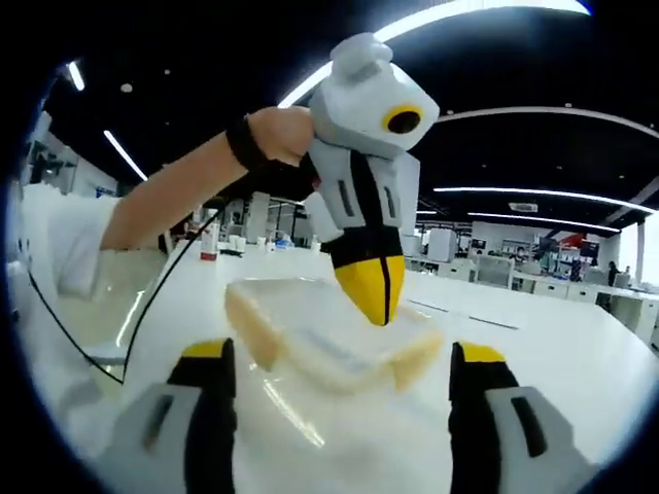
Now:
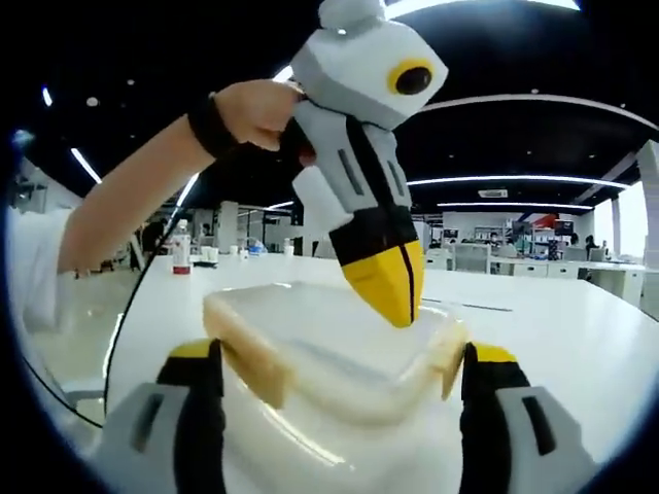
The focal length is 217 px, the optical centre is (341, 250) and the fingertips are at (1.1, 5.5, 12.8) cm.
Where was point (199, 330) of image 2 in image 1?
[219, 313]
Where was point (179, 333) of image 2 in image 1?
[201, 315]
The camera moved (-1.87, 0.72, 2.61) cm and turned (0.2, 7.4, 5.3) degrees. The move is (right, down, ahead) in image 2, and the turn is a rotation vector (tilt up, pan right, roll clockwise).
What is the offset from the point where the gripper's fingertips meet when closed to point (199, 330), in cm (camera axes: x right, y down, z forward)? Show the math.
In image 1: (219, 313)
Lens distortion: too large to triangulate
Estimated depth ~ 22.9 cm
Right of the camera ~ -19.0 cm
Down from the camera ~ 10.7 cm
From the fingertips = (right, down, depth) - fingertips = (-19.0, 10.7, 22.9) - (1.1, 5.5, 12.8) = (-20.1, 5.2, 10.1) cm
Between the fingers? no
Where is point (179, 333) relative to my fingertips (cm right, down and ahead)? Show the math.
In image 1: (201, 315)
Lens distortion: too large to triangulate
Estimated depth ~ 20.5 cm
Right of the camera ~ -20.8 cm
Down from the camera ~ 10.7 cm
From the fingertips = (right, down, depth) - fingertips = (-20.8, 10.7, 20.5) - (1.1, 5.5, 12.8) = (-21.9, 5.2, 7.7) cm
Between the fingers? no
